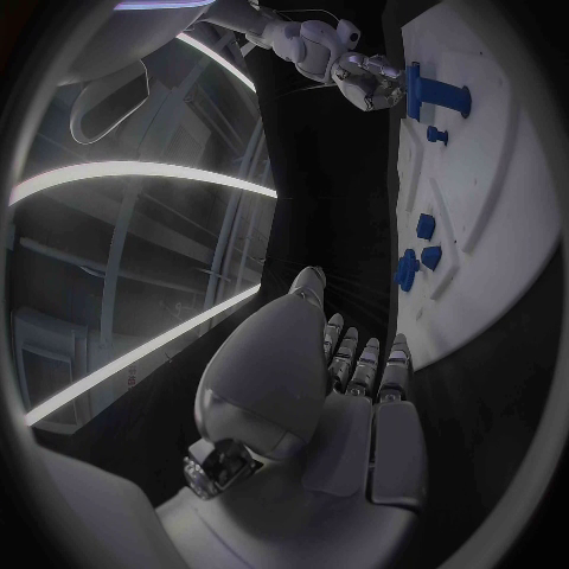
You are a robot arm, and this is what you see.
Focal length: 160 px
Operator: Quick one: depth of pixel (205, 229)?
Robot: The depth is 218.3 cm.
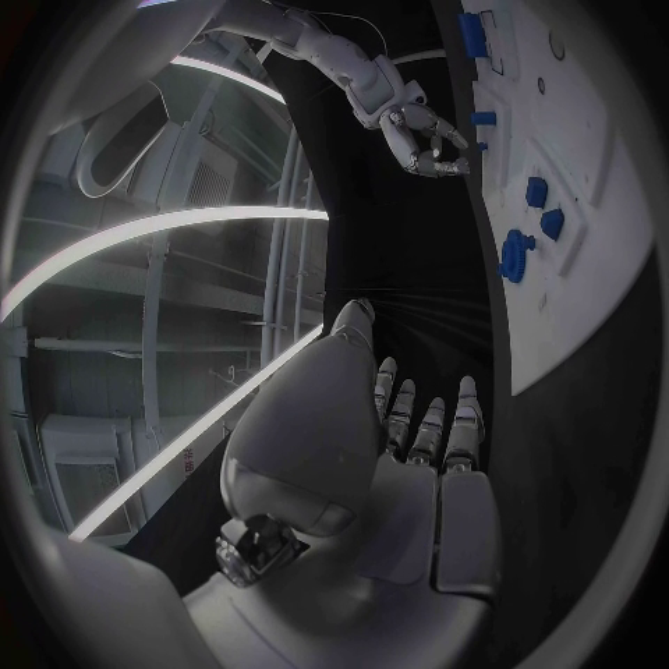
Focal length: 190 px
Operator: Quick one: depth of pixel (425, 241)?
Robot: The depth is 112.2 cm.
